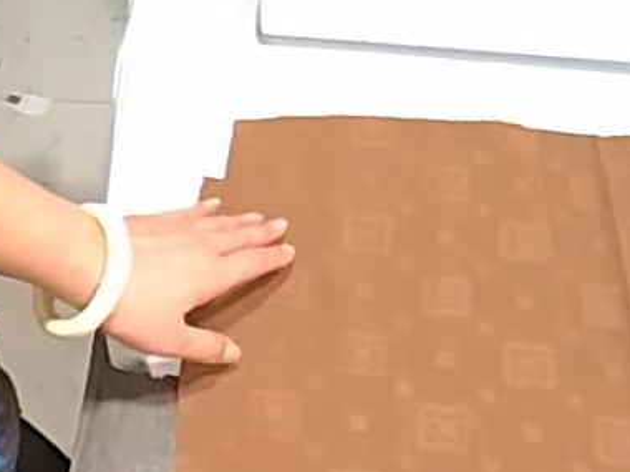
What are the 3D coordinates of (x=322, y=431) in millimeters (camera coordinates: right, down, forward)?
(4, 126, 652)

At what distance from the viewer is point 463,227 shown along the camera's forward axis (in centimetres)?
73.2

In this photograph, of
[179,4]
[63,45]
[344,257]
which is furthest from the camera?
[63,45]

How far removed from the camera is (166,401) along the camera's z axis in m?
0.660

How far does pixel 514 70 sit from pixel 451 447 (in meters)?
0.325

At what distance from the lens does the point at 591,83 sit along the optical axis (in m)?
0.802

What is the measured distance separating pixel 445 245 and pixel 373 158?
0.306ft

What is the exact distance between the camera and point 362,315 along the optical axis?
691 millimetres

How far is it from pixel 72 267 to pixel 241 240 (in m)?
0.148

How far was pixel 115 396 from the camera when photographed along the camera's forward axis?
0.660 metres

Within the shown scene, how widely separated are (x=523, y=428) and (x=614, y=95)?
29.5cm

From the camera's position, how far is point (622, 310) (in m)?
0.703

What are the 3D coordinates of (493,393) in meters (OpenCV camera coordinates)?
(0.116, 0.103, 0.669)

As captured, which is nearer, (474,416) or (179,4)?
(474,416)

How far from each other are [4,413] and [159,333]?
0.104 metres

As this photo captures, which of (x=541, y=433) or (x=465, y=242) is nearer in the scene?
(x=541, y=433)

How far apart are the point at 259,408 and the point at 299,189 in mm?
174

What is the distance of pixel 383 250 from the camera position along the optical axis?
720 millimetres

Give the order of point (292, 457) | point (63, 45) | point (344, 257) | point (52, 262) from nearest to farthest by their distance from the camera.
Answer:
point (52, 262)
point (292, 457)
point (344, 257)
point (63, 45)

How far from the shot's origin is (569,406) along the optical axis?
0.666 metres

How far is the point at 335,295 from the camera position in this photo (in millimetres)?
697

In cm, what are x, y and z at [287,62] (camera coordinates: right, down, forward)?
(-2.4, -14.7, 81.2)
